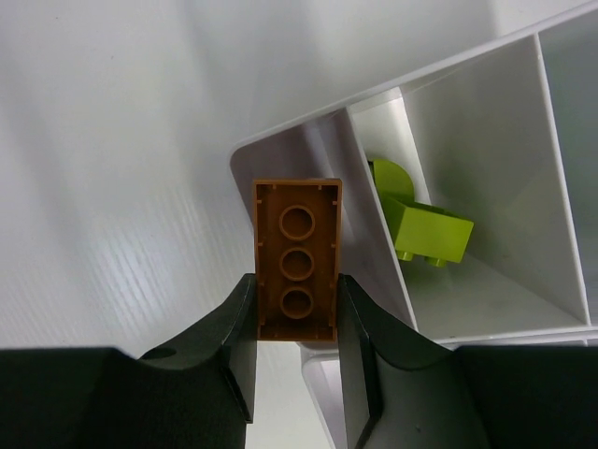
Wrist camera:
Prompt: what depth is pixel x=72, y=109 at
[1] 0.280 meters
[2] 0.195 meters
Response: [2]

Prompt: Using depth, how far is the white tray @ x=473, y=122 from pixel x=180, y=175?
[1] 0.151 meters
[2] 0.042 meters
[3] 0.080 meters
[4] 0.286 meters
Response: [1]

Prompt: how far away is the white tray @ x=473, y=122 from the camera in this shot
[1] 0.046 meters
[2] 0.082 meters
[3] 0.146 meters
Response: [3]

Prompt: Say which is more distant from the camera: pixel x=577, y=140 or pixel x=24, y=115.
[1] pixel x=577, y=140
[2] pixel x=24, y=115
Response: [2]

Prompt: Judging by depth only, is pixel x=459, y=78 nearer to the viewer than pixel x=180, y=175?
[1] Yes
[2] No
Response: [1]

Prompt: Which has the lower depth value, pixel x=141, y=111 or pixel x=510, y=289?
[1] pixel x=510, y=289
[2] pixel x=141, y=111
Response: [1]

